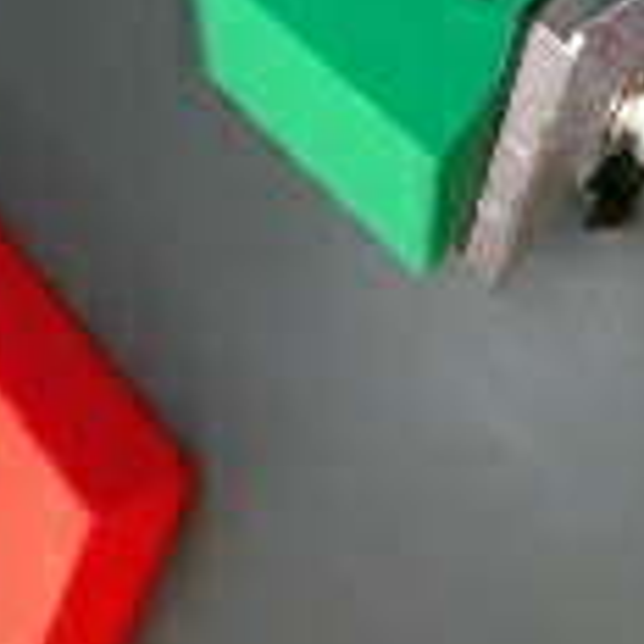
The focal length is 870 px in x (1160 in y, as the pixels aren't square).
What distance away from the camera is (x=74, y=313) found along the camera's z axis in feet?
1.011

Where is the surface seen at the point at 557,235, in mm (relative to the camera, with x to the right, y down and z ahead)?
(62, -17, 233)

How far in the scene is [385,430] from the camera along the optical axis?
0.847ft

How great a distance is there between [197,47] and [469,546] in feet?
0.470

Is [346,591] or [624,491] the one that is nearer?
[624,491]

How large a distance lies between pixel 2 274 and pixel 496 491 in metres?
0.174

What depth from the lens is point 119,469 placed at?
0.261 metres

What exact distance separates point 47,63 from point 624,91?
0.803 ft

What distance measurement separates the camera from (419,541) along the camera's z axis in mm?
256

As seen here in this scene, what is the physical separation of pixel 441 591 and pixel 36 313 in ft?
0.490

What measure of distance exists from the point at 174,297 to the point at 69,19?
8.8 centimetres

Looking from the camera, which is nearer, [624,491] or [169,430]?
[624,491]

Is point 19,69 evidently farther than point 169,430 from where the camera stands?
Yes

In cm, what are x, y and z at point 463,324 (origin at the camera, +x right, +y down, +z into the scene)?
(3.9, 0.0, 24.6)

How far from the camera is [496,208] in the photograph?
133 millimetres

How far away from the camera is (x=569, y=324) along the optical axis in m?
0.234

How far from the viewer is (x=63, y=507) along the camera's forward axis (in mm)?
244

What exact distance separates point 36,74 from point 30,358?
0.285 ft

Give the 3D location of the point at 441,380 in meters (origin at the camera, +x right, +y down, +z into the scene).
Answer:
(0.033, 0.012, 0.250)

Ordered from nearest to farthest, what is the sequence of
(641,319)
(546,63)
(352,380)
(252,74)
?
(546,63)
(252,74)
(641,319)
(352,380)

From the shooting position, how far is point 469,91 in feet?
0.502

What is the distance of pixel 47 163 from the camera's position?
0.311 meters

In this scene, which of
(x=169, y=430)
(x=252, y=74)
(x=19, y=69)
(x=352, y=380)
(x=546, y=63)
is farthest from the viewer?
(x=19, y=69)
